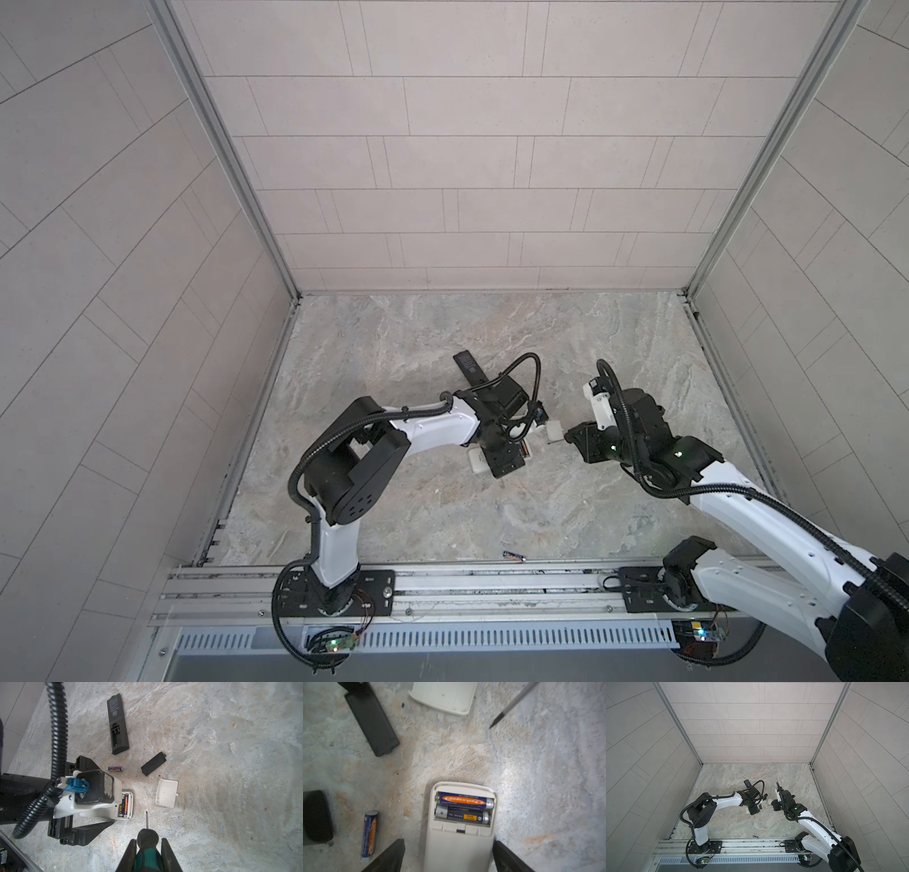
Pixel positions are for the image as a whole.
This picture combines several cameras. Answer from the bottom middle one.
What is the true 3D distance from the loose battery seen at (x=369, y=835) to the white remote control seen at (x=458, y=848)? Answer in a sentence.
My estimate is 7.9 cm.
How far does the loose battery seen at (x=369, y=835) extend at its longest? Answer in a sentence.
That's around 4.1 cm.
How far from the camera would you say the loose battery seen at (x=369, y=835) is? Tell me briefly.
9.4 cm.
